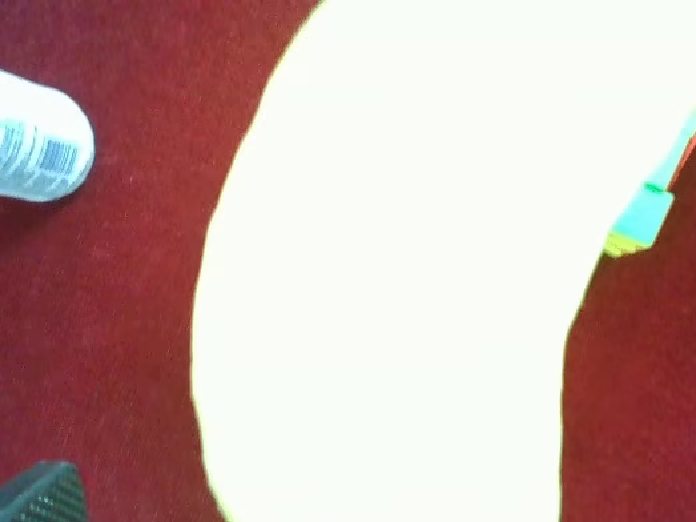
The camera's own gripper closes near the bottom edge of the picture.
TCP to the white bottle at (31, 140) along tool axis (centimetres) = 22.8
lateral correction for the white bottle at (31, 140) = left
